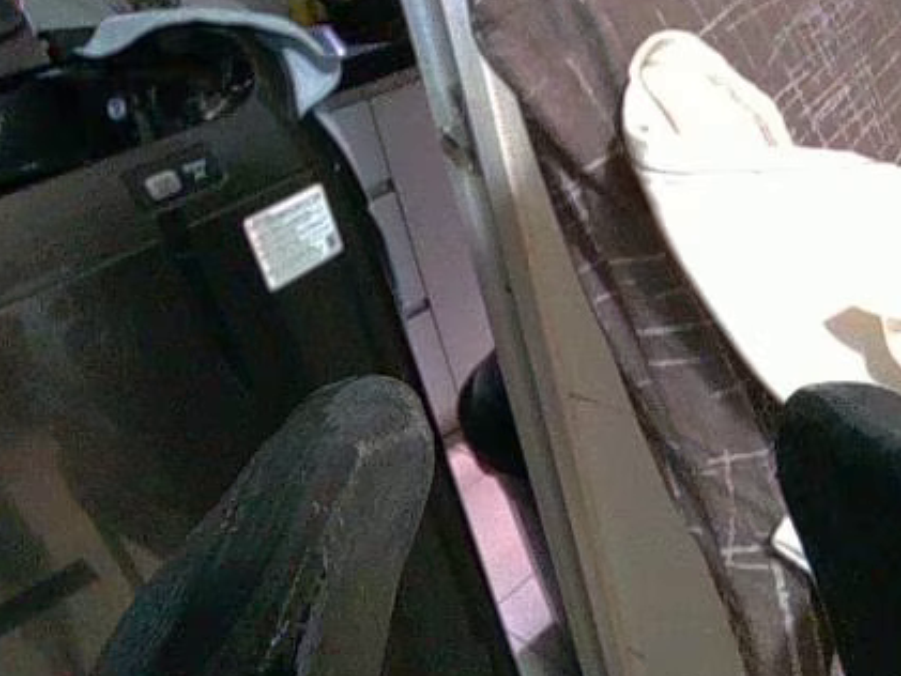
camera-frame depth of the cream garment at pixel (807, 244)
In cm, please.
33.4
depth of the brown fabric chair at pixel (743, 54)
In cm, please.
38.2
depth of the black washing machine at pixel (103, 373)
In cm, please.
46.0
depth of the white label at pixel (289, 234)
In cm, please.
52.6
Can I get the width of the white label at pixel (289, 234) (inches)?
2.2
